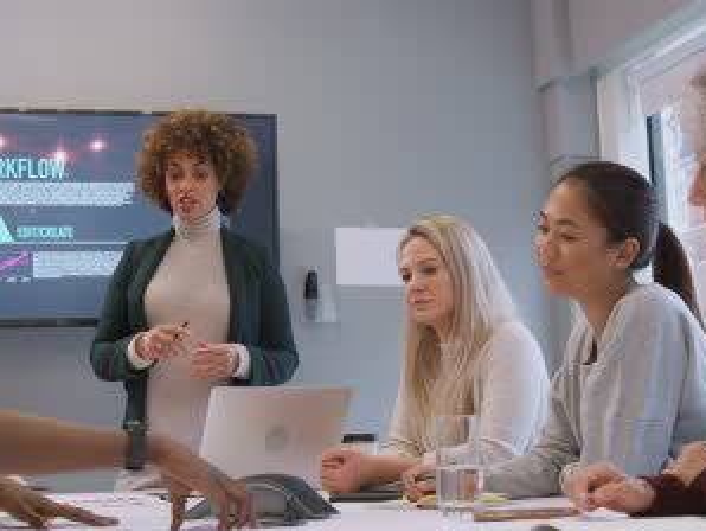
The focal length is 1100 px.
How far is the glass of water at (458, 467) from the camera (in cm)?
148.1
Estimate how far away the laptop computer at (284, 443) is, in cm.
224.0
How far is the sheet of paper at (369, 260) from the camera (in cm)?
438.3
